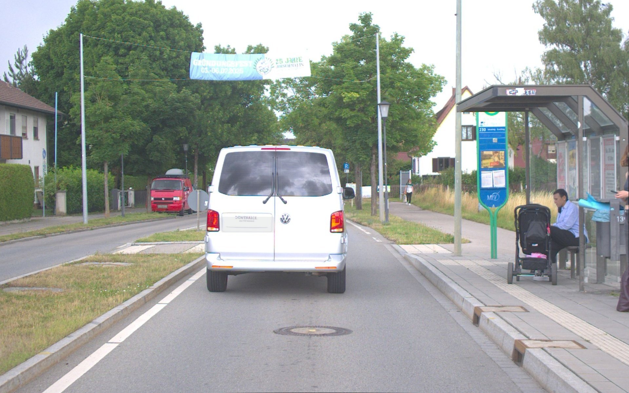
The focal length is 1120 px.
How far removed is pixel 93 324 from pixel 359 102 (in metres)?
34.6

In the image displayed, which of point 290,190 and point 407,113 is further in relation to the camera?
point 407,113

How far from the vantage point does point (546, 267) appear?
14852mm

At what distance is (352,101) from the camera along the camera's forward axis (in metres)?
44.8

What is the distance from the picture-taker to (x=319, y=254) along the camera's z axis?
1394 cm

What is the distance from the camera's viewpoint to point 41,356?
891 centimetres

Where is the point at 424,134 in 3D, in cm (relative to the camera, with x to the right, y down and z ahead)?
(457, -237, 4593)

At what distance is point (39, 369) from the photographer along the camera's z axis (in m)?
8.37

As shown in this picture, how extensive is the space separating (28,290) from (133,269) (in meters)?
3.49

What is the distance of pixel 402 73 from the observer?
46.5 meters

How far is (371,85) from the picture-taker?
44.4 meters

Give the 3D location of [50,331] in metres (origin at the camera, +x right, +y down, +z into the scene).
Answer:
(-2.37, 1.26, 10.19)

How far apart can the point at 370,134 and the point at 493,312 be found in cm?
3391

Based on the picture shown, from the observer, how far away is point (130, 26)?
218ft

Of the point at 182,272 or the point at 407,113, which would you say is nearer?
the point at 182,272

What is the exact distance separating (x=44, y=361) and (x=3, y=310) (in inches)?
167

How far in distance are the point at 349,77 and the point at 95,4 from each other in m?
28.7

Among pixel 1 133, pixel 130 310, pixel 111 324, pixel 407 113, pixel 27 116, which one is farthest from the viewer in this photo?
pixel 27 116

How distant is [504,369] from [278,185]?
547 cm

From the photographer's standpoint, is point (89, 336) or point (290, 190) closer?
point (89, 336)

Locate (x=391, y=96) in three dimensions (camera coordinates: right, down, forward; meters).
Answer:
(3.38, -4.07, 47.68)

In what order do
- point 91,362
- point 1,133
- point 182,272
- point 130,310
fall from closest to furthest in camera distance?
1. point 91,362
2. point 130,310
3. point 182,272
4. point 1,133

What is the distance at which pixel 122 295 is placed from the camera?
13.9 metres
